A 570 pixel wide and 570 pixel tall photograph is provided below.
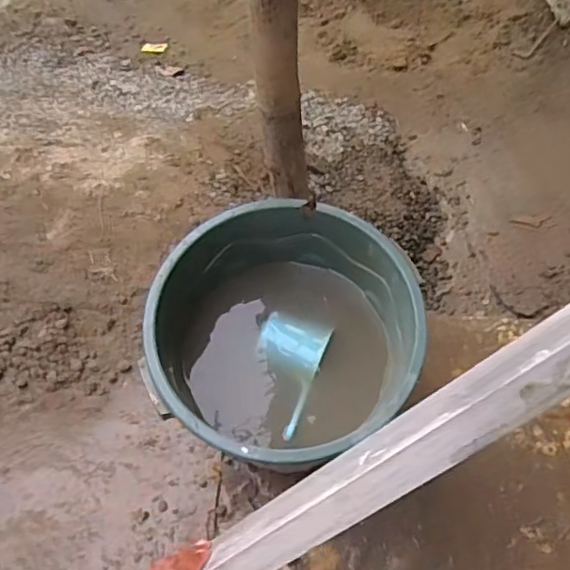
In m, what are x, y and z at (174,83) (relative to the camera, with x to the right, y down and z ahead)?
(-0.412, -0.752, 2.186)

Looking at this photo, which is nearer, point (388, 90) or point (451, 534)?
point (451, 534)

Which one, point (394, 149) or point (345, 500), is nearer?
point (345, 500)

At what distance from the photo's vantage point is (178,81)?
2.205 meters

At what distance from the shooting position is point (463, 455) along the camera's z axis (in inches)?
14.32

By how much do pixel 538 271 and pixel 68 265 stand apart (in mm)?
1369

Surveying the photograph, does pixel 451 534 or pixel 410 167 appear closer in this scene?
pixel 451 534

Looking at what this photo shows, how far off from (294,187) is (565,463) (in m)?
0.889

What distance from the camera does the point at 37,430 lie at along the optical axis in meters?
1.431

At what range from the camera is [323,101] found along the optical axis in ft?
6.766

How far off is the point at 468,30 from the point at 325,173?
2.849ft

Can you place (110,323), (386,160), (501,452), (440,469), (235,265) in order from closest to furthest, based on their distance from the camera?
1. (440,469)
2. (235,265)
3. (501,452)
4. (110,323)
5. (386,160)

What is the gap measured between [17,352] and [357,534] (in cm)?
94.2

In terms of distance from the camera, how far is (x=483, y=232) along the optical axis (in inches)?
73.94

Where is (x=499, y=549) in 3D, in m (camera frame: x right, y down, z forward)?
(0.463, 0.571, 1.264)

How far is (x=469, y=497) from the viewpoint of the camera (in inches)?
51.37

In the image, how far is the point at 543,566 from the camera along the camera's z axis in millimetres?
1247

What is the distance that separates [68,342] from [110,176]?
467 mm

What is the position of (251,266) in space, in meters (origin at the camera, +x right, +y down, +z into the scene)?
(-0.071, -0.039, 1.240)

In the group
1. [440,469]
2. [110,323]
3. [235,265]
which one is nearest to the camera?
[440,469]

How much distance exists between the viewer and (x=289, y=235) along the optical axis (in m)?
1.173

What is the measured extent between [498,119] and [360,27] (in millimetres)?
679

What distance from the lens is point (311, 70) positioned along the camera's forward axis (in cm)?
216.2
